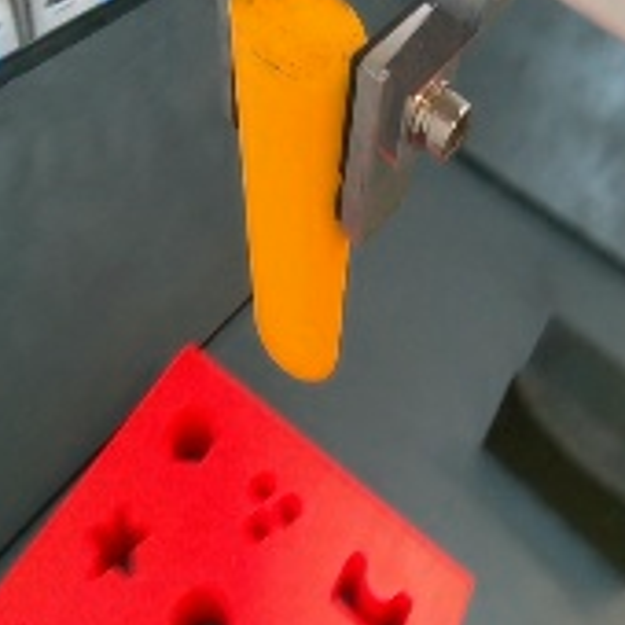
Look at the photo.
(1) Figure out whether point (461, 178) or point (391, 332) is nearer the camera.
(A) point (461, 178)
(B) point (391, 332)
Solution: (B) point (391, 332)
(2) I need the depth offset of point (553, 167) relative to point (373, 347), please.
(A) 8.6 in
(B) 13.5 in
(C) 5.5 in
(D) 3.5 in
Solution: (D) 3.5 in
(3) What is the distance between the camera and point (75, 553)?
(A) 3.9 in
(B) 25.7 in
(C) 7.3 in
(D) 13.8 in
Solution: (D) 13.8 in
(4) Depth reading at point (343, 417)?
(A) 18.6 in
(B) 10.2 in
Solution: (A) 18.6 in
